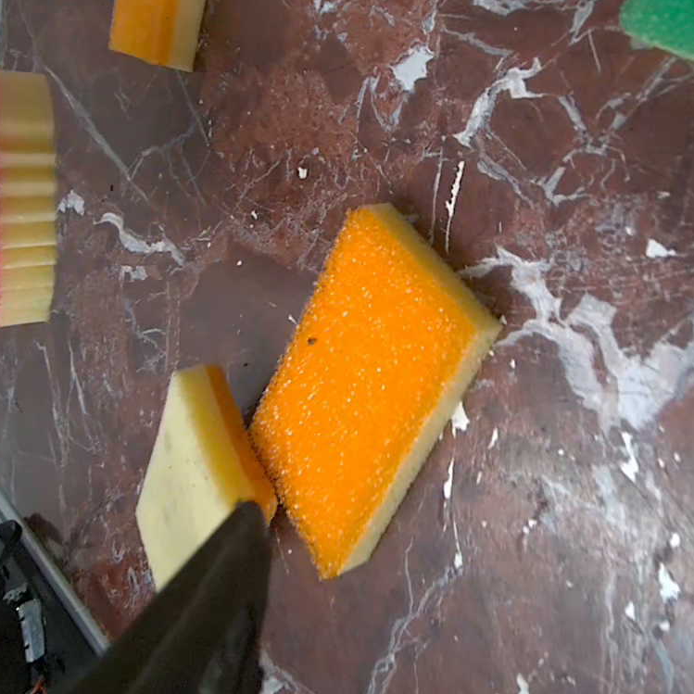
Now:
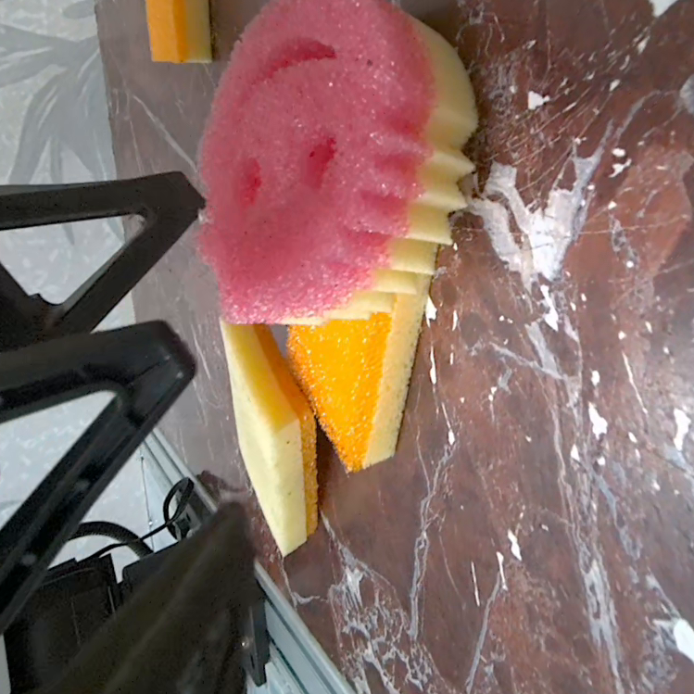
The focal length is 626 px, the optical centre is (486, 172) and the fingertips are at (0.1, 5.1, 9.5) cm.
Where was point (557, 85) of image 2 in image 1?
[688, 244]
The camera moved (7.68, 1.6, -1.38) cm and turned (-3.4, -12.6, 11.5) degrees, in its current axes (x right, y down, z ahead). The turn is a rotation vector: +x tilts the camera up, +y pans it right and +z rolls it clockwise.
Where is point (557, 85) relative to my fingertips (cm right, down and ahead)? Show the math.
Match in image 1: (688, 244)
Lens distortion: small
With the camera's turn undone = (688, 244) rotated by (3.4, 12.6, -11.5) degrees = (861, 152)
Shift in x = 861 − 557 = 304 px
Pixels from centre = 861 − 486 = 375 px
Depth = (focal length × move right − pixels from centre × move ahead) / shift = (626 × 7.68 − 375 × (-1.38)) / 304 = (4807.68 − (-517.5)) / 304 = 5325.18 / 304 = 17.5 cm
Right of the camera = (x − centre x) × depth / focal length = (557 − 486) × 17.5 / 626 = 2.0 cm
Down from the camera = (y − centre y) × depth / focal length = (85 − 172) × 17.5 / 626 = -2.4 cm
Offset = (right, down, depth) − fingertips = (2.0, -2.4, 17.5) − (0.1, 5.1, 9.5) = (1.9, -7.5, 8.0) cm
Between the fingers? no
